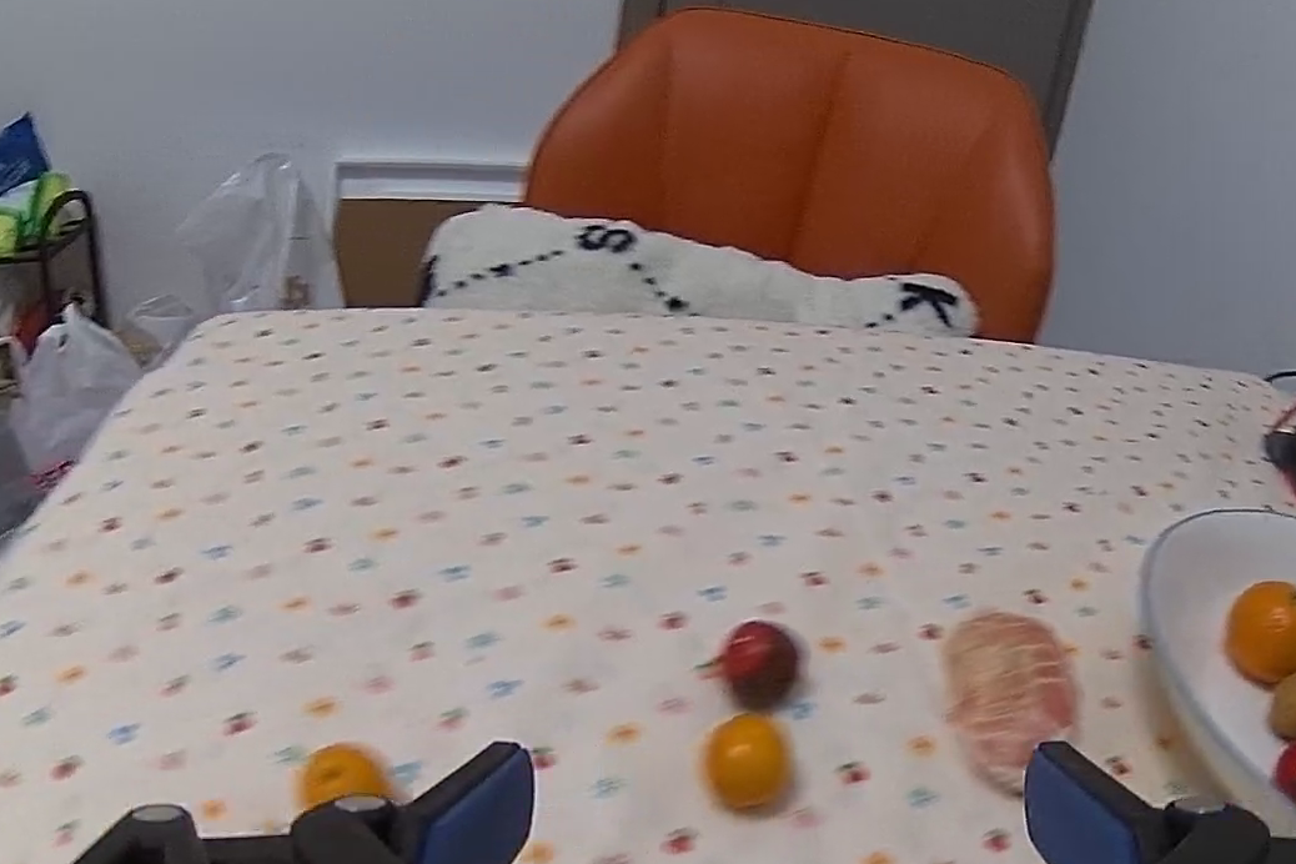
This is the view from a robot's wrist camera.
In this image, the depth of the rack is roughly 1.21m.
